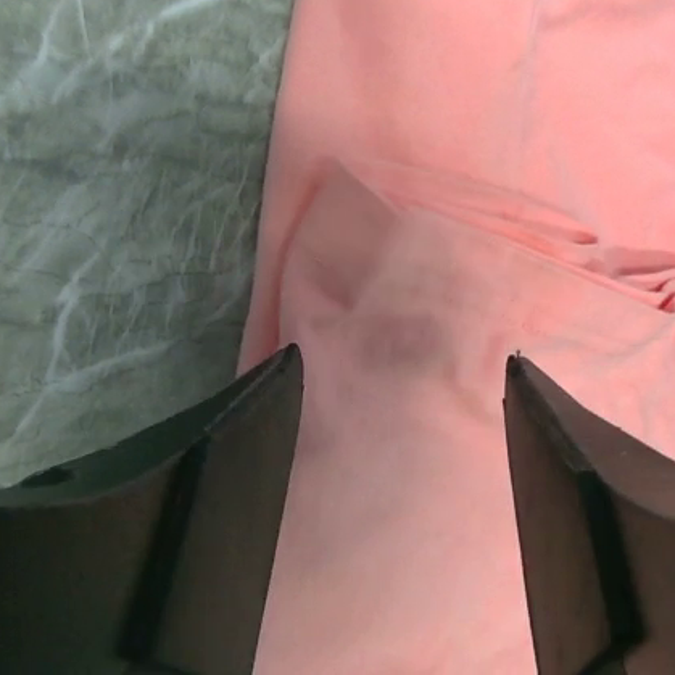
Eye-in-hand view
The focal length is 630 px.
[request] What is the lateral distance, with direction, from the gripper tips to the pink cloth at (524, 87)?
[reply] 0.036 meters right
[request] please estimate depth for the pink cloth
[reply] ~0.203 meters
